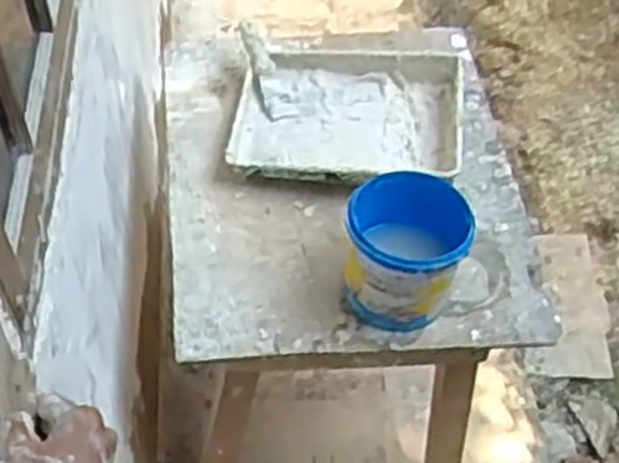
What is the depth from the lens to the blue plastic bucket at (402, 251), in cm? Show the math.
Opposite edges: (409, 171), (409, 332)
Actual size parallel to the image plane ≈ 22.0 cm
Size in pixels = 332 - 171 = 161 px
Focal length ≈ 910 px
Distance = focal length · actual size / size in pixels = 910 · 22.0 / 161 = 124.3 cm
